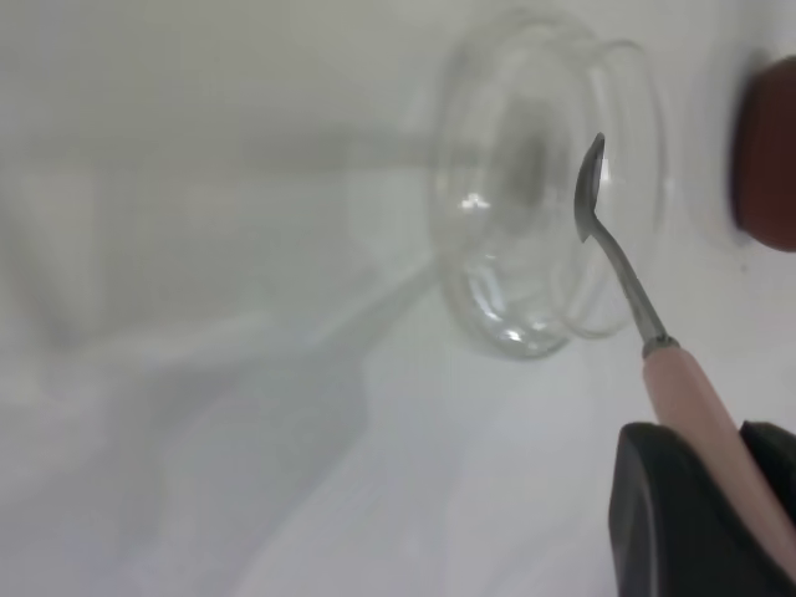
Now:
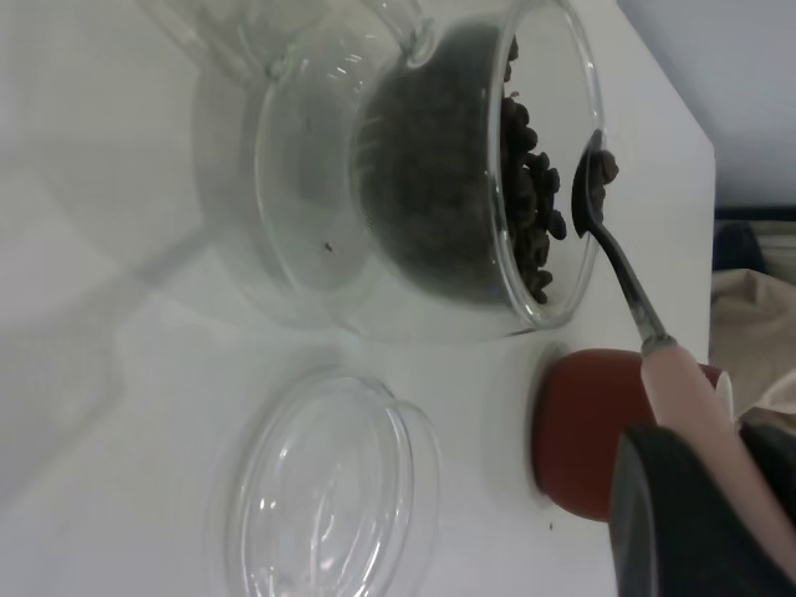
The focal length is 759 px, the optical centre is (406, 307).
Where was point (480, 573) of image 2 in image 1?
[682, 309]
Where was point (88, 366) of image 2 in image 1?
out of view
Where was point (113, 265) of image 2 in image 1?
out of view
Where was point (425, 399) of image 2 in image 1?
[630, 93]
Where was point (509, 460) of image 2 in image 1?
[710, 185]
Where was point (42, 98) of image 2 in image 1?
out of view
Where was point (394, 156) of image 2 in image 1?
out of view
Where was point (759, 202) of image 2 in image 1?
out of view
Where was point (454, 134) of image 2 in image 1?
out of view
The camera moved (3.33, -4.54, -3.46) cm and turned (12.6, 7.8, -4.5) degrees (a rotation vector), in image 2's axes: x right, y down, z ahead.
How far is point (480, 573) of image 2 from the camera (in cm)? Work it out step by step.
In image 1: (682, 309)
Lens distortion: small
Corrected for the turn = (682, 309) rotated by (-12.6, -7.8, 4.5) degrees = (568, 493)
Disparity in x = 568 − 480 = 88 px
Pixels from centre = 568 − 406 = 162 px
Depth = (focal length × move right − pixels from centre × move ahead) / disparity = (759 × 3.33 − 162 × (-3.46)) / 88 = (2527.47 − (-560.52)) / 88 = 3087.99 / 88 = 35.1 cm
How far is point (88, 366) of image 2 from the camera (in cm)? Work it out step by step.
In image 1: out of view, so can't triangulate
Estimated depth ≈ 17.2 cm
